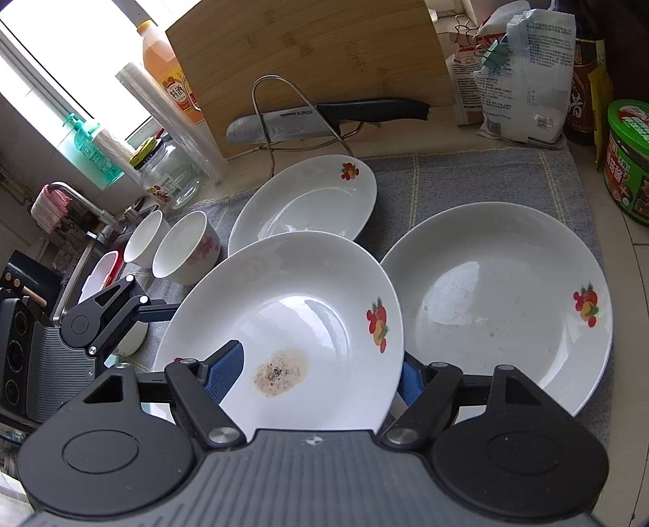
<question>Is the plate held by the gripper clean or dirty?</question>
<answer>Dirty, with a brownish smudge</answer>
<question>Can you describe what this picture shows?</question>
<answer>A black gripper holds a smudged white plate with a fruit design over a kitchen counter, where other plates, small bowls, a knife and a wooden board sit near a sink and window.</answer>
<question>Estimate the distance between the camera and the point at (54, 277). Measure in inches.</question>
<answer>Its depth is about 37.4 in.</answer>
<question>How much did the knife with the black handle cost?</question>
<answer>The photo can't show what the knife cost, so I can't tell.</answer>
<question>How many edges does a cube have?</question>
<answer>Twelve edges</answer>
